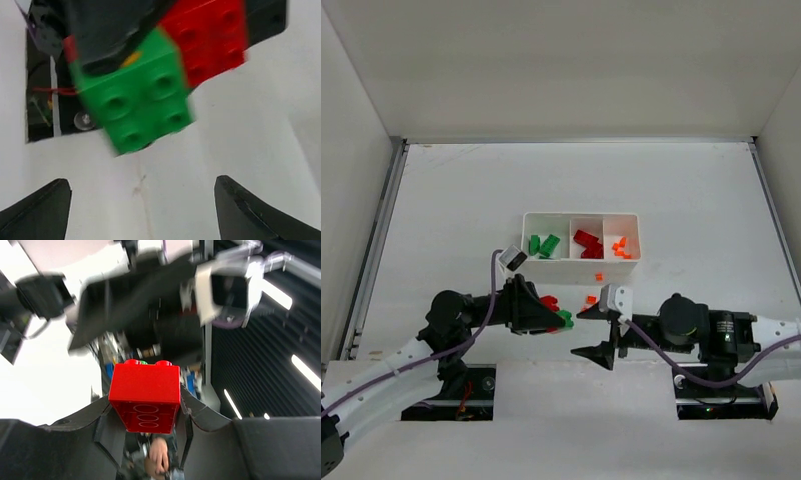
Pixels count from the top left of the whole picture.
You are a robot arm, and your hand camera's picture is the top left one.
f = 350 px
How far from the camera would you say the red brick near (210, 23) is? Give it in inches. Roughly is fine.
5 in
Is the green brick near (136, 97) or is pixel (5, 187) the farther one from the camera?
pixel (5, 187)
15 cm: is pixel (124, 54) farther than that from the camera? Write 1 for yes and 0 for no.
0
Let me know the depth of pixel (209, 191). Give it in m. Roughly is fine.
0.39 m
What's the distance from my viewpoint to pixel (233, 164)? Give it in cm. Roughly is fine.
41 cm
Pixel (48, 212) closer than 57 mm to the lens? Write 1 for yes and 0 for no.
0
